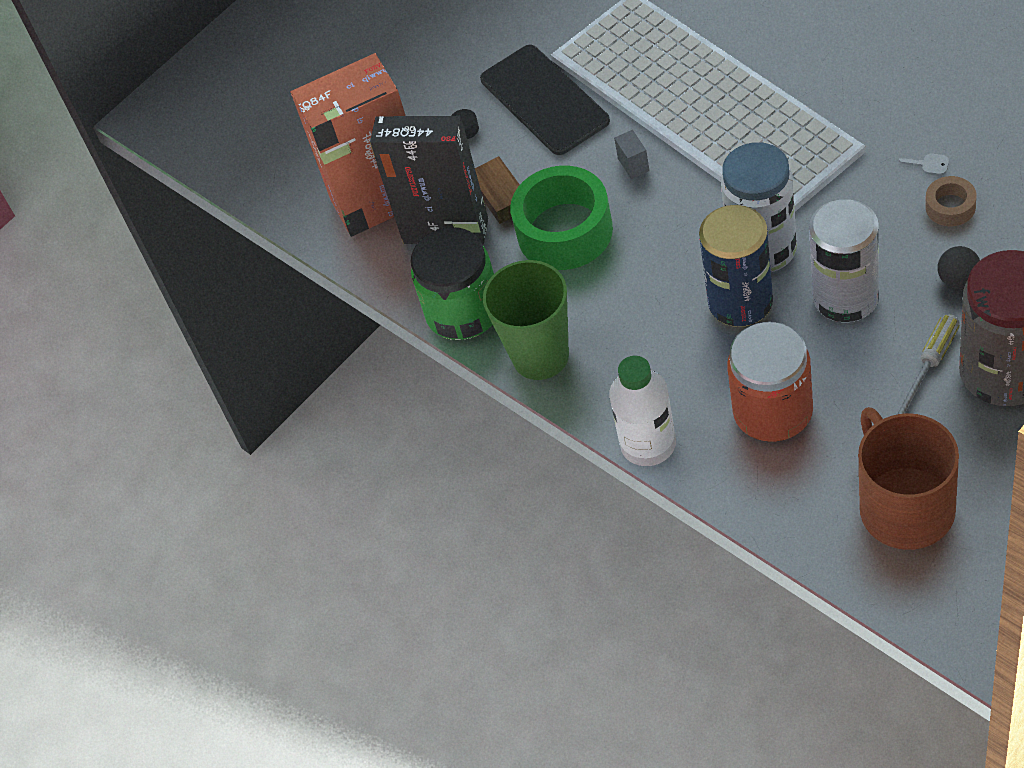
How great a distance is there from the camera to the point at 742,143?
6.908 ft

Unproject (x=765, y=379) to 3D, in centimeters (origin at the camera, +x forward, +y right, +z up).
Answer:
(182.8, 23.6, 0.4)

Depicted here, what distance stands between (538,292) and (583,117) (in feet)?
0.940

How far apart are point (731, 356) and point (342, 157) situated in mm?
476

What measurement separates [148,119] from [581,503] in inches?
33.01

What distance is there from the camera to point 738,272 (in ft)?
6.269

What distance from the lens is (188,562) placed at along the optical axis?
2.790 metres

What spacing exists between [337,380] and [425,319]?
886 mm

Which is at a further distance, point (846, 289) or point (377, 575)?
point (377, 575)

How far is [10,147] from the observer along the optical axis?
130.11 inches

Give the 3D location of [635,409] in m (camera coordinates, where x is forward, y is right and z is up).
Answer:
(1.840, 0.116, -0.024)

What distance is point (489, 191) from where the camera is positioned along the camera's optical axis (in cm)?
211.5

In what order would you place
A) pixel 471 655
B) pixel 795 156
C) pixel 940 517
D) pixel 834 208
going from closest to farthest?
1. pixel 940 517
2. pixel 834 208
3. pixel 795 156
4. pixel 471 655

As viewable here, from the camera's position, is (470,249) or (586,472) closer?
(470,249)

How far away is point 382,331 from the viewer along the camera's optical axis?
116.71 inches

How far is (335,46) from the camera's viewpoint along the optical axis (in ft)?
7.557

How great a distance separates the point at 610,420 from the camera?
1953 mm
